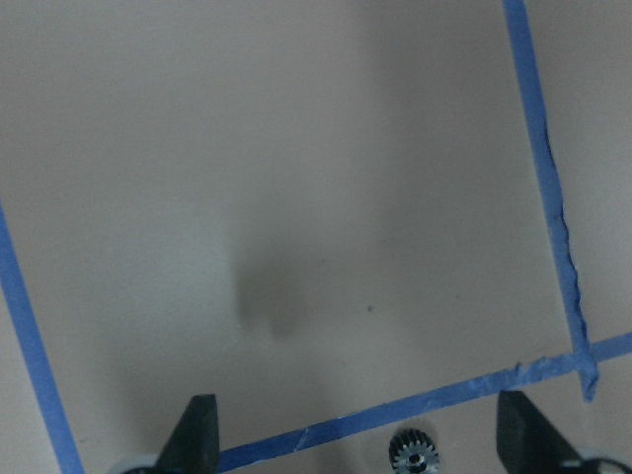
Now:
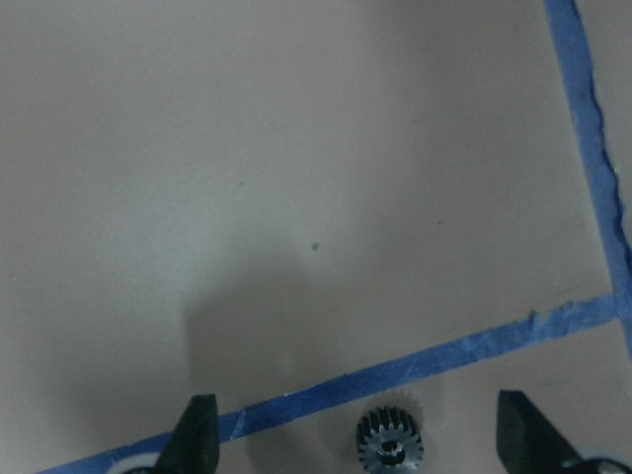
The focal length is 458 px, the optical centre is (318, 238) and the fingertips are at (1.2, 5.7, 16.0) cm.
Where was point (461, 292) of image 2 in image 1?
[467, 345]
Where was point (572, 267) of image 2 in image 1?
[544, 331]
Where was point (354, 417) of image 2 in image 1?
[388, 437]
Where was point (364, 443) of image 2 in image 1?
[398, 455]
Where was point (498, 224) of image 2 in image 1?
[494, 298]
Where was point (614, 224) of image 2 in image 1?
[575, 304]
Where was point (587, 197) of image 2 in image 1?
[556, 284]
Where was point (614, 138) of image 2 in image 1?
[575, 246]
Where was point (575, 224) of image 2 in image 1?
[548, 303]
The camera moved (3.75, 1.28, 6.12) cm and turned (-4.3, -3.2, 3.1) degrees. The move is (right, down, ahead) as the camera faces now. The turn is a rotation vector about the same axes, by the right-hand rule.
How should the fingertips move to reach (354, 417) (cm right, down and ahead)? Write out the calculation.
Same point in image 1: (388, 437)
Lens distortion: small
Corrected for the turn = (388, 437) rotated by (4.3, 3.2, -3.1) degrees = (422, 395)
Shift in x = 422 − 354 = 68 px
Pixels from centre = 422 − 318 = 104 px
Depth = (focal length × move right − pixels from centre × move ahead) ÷ shift = (458 × 3.75 − 104 × 6.12) ÷ 68 = (1717.5 − 636.48) ÷ 68 = 1081.02 ÷ 68 = 15.9 cm
Right of the camera = (x − centre x) × depth ÷ focal length = (354 − 318) × 15.9 ÷ 458 = 1.2 cm
Down from the camera = (y − centre y) × depth ÷ focal length = (417 − 238) × 15.9 ÷ 458 = 6.2 cm
From the fingertips = (right, down, depth) − fingertips = (1.2, 6.2, 15.9) − (1.2, 5.7, 16.0) = (0.0, 0.5, -0.1) cm
If I closed now, would that point be between the fingertips? yes
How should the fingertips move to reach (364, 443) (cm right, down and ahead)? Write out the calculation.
Same point in image 1: (398, 455)
Lens distortion: small
Corrected for the turn = (398, 455) rotated by (4.3, 3.2, -3.1) degrees = (432, 411)
Shift in x = 432 − 364 = 68 px
Pixels from centre = 432 − 318 = 114 px
Depth = (focal length × move right − pixels from centre × move ahead) ÷ shift = (458 × 3.75 − 114 × 6.12) ÷ 68 = (1717.5 − 697.68) ÷ 68 = 1019.82 ÷ 68 = 15.0 cm
Right of the camera = (x − centre x) × depth ÷ focal length = (364 − 318) × 15.0 ÷ 458 = 1.5 cm
Down from the camera = (y − centre y) × depth ÷ focal length = (443 − 238) × 15.0 ÷ 458 = 6.7 cm
From the fingertips = (right, down, depth) − fingertips = (1.5, 6.7, 15.0) − (1.2, 5.7, 16.0) = (0.3, 1.0, -1.0) cm
If I closed now, would that point be between the fingertips? yes
